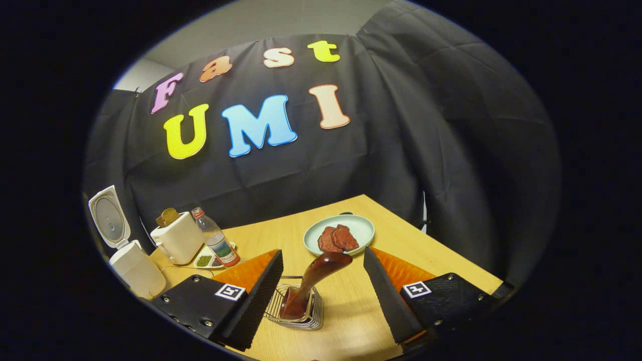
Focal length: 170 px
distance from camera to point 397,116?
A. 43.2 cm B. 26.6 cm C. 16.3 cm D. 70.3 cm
D.

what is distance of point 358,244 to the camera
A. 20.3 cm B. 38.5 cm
B.

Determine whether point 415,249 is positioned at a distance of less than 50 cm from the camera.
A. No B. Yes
B.

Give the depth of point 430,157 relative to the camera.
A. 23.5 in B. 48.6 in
A.

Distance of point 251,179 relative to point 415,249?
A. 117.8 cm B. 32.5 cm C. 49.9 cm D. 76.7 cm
D.

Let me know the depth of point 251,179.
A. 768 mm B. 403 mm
A.

